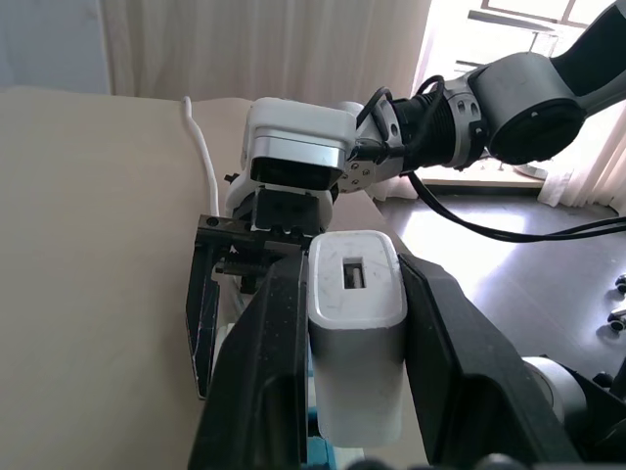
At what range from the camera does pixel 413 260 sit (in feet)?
0.308

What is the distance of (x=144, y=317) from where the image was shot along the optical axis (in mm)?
239

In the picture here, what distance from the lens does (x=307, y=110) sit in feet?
0.557

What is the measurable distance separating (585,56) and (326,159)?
218 millimetres

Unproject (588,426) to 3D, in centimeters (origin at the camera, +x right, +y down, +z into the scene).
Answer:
(24.2, 16.7, 33.6)

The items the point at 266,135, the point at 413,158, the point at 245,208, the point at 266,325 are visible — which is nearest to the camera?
the point at 266,325

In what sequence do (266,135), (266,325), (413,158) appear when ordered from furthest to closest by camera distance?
(413,158)
(266,135)
(266,325)

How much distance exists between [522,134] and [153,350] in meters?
0.284

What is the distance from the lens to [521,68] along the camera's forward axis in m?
0.275

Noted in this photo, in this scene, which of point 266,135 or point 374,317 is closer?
point 374,317

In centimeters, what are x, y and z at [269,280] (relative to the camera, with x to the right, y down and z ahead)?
(-0.9, 0.9, 8.3)

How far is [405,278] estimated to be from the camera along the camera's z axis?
3.52 inches

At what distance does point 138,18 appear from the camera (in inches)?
49.88

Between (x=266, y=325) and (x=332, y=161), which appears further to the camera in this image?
(x=332, y=161)

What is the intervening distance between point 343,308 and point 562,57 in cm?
29.3

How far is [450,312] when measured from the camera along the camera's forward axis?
70 mm

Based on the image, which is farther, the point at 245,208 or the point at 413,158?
the point at 413,158

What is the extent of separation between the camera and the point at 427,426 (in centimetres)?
7.3

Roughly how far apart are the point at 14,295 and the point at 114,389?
107 millimetres

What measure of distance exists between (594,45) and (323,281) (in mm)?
284

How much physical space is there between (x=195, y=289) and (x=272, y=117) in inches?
3.57

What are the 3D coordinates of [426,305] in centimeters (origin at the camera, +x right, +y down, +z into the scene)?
(2.2, 1.3, 7.4)

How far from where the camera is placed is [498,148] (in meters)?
0.288
